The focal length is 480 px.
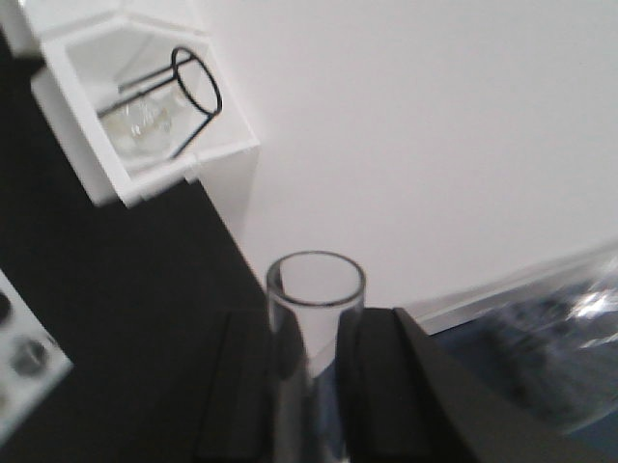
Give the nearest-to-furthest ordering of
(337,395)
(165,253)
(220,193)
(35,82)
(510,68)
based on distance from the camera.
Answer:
(337,395) → (35,82) → (510,68) → (165,253) → (220,193)

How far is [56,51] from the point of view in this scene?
0.464 m

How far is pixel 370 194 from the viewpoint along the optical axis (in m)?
0.641

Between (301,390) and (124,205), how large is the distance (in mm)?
533

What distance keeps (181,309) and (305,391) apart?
1.739 feet

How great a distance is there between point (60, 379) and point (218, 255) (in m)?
0.312

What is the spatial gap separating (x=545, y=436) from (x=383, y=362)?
30mm

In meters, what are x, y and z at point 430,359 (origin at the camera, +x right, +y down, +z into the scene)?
(0.022, 0.026, 0.088)

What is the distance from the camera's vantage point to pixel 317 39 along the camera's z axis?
23.91 inches

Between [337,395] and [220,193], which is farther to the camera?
[220,193]

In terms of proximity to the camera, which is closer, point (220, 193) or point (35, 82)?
point (35, 82)

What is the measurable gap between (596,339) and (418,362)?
0.581 metres

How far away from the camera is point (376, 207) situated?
0.643 meters

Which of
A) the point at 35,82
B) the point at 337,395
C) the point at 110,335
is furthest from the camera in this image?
the point at 110,335

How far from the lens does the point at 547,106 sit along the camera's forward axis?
56.8 centimetres

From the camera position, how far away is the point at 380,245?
2.148ft

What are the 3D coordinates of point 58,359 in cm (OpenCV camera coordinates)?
(-22.0, 12.6, 42.5)

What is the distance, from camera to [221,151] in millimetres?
610

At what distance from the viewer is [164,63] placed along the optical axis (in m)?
0.616

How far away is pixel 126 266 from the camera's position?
1.775ft

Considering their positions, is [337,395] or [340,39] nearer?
[337,395]

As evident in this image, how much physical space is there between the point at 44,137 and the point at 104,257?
139mm

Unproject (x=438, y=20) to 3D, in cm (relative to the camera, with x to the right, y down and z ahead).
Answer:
(15.3, -23.1, 57.1)
